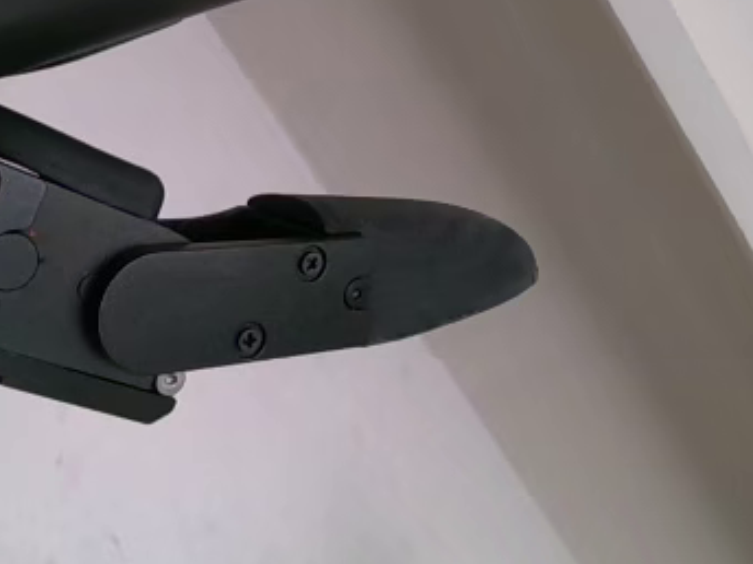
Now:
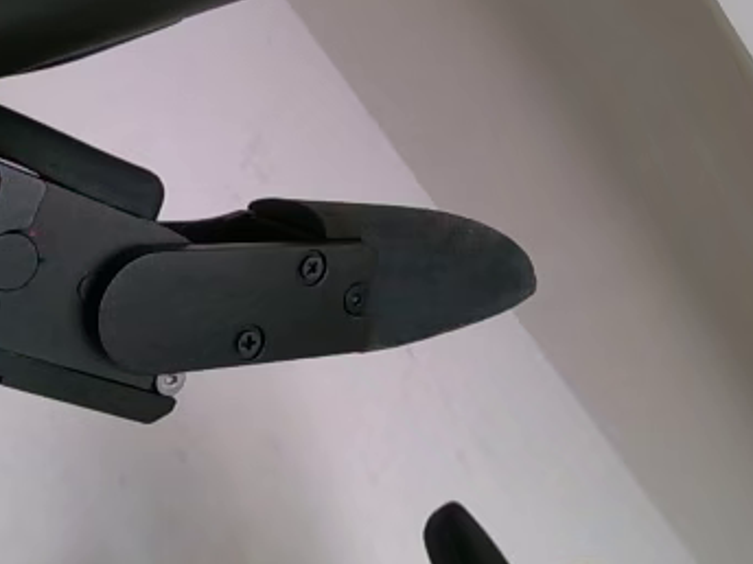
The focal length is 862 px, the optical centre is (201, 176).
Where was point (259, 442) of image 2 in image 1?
[200, 524]
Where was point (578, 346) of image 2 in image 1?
[527, 432]
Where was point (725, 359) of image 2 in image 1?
[670, 451]
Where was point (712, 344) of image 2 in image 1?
[657, 435]
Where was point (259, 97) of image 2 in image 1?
[219, 171]
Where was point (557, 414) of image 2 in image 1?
[503, 501]
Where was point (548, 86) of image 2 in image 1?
[503, 173]
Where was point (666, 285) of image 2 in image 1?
[614, 374]
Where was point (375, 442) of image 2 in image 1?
[319, 527]
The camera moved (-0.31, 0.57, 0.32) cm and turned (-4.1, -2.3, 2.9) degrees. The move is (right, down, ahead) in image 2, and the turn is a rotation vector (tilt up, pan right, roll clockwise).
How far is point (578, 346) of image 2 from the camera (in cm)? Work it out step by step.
Same point in image 1: (527, 432)
Lens distortion: small
Corrected for the turn = (527, 432) rotated by (4.1, 2.3, -2.9) degrees = (572, 352)
Shift in x = 572 - 578 = -6 px, too small to triangulate
Depth by eye ≈ 65.1 cm
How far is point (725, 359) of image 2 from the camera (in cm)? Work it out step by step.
Same point in image 1: (670, 451)
Lens distortion: small
Corrected for the turn = (670, 451) rotated by (4.1, 2.3, -2.9) degrees = (718, 365)
Shift in x = 718 - 725 = -7 px, too small to triangulate
Depth by eye ≈ 63.8 cm
